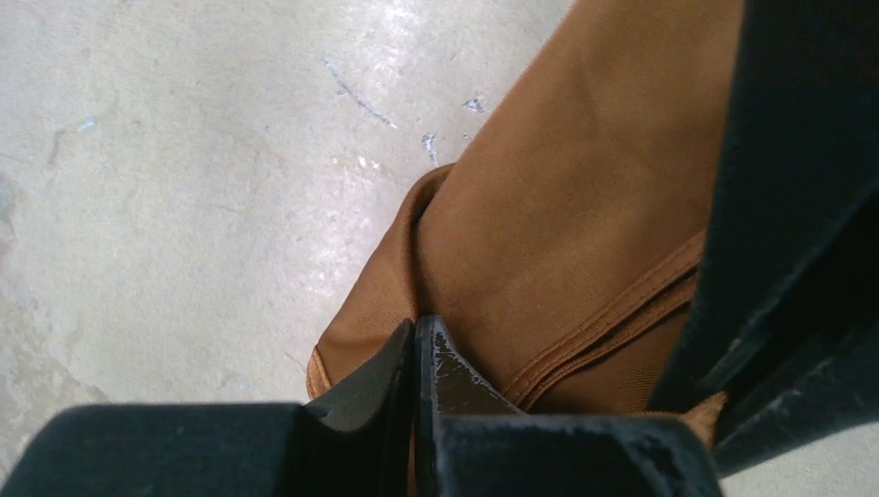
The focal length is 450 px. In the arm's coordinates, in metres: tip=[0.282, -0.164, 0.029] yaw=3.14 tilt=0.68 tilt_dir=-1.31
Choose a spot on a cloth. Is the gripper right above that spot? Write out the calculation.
Cloth: at (541, 243)
Spot straight below the gripper: (435, 310)
Gap right in the picture ≈ 0.037 m
Gap up in the picture ≈ 0.029 m
Picture right, in the arm's axes = (cos(yaw), sin(yaw)) = (cos(3.14), sin(3.14)) = (-1.000, 0.002)
Picture up, in the arm's axes = (-sin(yaw), cos(yaw)) = (-0.002, -1.000)
Move = gap right × picture right + gap up × picture up = 0.037 × (-1.000, 0.002) + 0.029 × (-0.002, -1.000) = (-0.037, -0.029) m
Target = tip + move = (0.282, -0.164) + (-0.037, -0.029) = (0.245, -0.193) m
Distance to move = √((-0.037)² + (-0.029)²) = 0.047 m
Lined up (within 0.02 m)? 0.047 ≥ 0.02, so no
